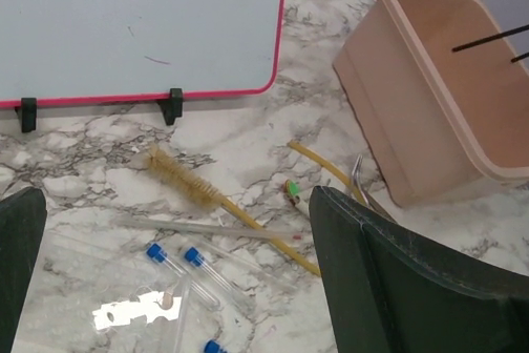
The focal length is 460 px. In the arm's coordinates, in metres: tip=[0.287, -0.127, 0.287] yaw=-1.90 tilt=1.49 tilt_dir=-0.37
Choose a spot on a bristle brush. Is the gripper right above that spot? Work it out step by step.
Bristle brush: pixel (165, 168)
Going straight down, the gripper lands at: (55, 348)
Error right in the image ≈ 0.077 m
Error up in the image ≈ 0.168 m
Image right, in the arm's axes = (cos(yaw), sin(yaw)) = (cos(-1.90), sin(-1.90)) = (-0.323, -0.946)
Image up, in the arm's axes = (-sin(yaw), cos(yaw)) = (0.946, -0.323)
Move = error right * image right + error up * image up = 0.077 * (-0.323, -0.946) + 0.168 * (0.946, -0.323) = (0.134, -0.127) m
Target = tip + move = (0.287, -0.127) + (0.134, -0.127) = (0.421, -0.254) m
Distance to move = sqrt(0.134^2 + (-0.127)^2) = 0.185 m
Lined up (within 0.02 m)? 0.185 >= 0.02, so no
